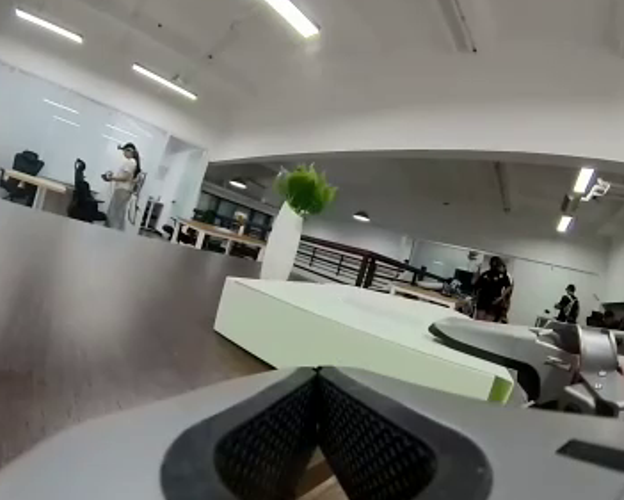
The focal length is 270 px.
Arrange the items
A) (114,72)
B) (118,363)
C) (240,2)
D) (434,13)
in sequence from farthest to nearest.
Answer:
(114,72) > (240,2) > (434,13) > (118,363)

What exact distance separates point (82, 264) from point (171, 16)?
5.048 m

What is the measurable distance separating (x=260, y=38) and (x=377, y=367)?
4.683 meters

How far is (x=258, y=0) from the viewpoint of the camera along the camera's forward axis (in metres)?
2.631

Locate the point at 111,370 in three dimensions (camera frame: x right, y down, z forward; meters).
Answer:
(-0.127, 0.079, 0.143)

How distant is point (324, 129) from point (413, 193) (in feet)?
8.496

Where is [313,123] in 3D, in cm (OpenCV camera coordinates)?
(2.3, -188.1, 374.4)

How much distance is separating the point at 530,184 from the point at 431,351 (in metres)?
6.223

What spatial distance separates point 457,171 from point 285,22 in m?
4.052

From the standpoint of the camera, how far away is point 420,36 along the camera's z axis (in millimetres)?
2538

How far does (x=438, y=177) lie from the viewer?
197.21 inches

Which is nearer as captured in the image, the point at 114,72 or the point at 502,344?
the point at 502,344

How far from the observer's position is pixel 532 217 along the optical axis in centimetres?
502.0

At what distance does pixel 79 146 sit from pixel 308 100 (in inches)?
165.85

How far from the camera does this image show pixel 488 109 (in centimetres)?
215.9

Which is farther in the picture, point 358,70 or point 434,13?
point 358,70

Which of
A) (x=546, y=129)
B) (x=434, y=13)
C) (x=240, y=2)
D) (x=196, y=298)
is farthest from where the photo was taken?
(x=240, y=2)

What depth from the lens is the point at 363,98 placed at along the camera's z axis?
3206mm

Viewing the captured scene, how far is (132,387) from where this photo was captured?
138 mm

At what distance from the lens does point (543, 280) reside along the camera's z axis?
4.950 m

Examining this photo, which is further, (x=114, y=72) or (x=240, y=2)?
(x=114, y=72)

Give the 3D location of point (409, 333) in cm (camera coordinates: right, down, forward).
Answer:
(8.0, 6.9, 21.0)

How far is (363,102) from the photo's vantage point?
3.196m
